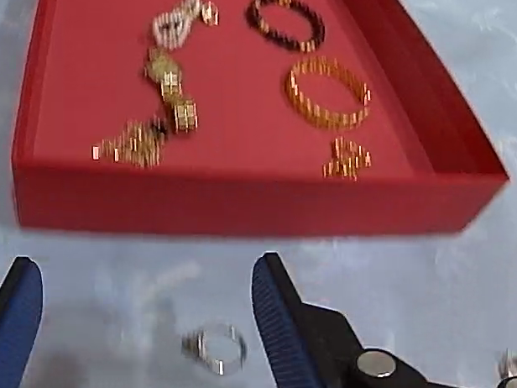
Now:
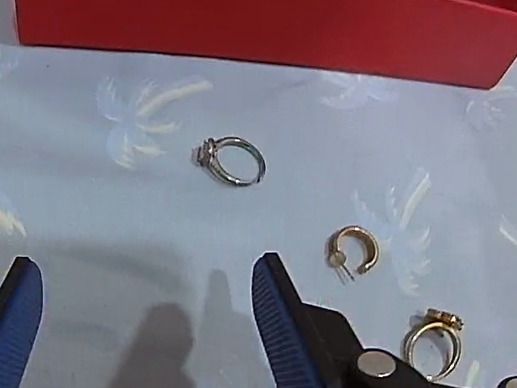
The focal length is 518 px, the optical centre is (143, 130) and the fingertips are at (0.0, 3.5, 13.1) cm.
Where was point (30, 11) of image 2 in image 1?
[29, 202]
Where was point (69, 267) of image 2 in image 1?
out of view
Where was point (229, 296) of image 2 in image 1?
out of view
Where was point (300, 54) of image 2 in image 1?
[280, 227]
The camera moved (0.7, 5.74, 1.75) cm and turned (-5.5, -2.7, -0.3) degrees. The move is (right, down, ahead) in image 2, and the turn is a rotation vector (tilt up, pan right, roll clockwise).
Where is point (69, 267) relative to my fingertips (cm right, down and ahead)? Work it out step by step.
Same point in image 1: out of view, so can't triangulate
Depth ≈ 15.3 cm
Right of the camera ≈ -2.3 cm
Down from the camera ≈ 4.2 cm
Offset = (right, down, depth) - fingertips = (-2.3, 4.2, 15.3) - (0.0, 3.5, 13.1) = (-2.3, 0.7, 2.2) cm
Would the fingertips close on that exact spot? no
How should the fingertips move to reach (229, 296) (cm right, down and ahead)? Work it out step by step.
Same point in image 1: out of view, so can't triangulate
Depth ≈ 15.2 cm
Right of the camera ≈ 2.6 cm
Down from the camera ≈ 5.1 cm
Offset = (right, down, depth) - fingertips = (2.6, 5.1, 15.2) - (0.0, 3.5, 13.1) = (2.6, 1.6, 2.1) cm
Would the fingertips close on that exact spot? no
